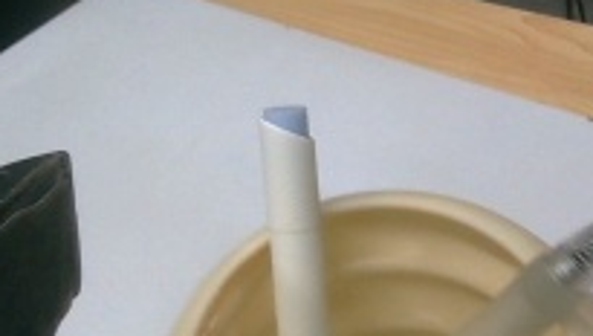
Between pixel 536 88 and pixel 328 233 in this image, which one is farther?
pixel 536 88

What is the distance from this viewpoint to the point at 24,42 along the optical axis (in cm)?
48.4

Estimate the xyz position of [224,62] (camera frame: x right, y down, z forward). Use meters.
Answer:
(-0.046, -0.068, 0.400)

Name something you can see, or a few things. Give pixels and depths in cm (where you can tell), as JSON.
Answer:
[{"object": "white pen", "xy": [296, 279], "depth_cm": 14.7}, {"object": "clear pen", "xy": [513, 322]}]

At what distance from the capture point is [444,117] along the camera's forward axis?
12.47 inches

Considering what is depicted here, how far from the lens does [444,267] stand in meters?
0.172

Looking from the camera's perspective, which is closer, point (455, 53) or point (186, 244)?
point (186, 244)

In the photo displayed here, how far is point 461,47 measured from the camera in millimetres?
386

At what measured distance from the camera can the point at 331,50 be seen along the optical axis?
381mm

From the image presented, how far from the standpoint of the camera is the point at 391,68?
355mm

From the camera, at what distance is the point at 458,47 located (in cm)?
38.7

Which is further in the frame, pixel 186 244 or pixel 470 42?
pixel 470 42

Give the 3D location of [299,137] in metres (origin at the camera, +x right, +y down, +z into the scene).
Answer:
(0.001, -0.007, 0.139)

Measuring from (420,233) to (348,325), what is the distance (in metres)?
0.046

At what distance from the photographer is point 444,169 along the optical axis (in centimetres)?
29.2

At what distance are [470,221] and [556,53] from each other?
25.5cm

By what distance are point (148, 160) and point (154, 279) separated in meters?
0.083

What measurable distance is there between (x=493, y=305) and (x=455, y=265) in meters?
0.042
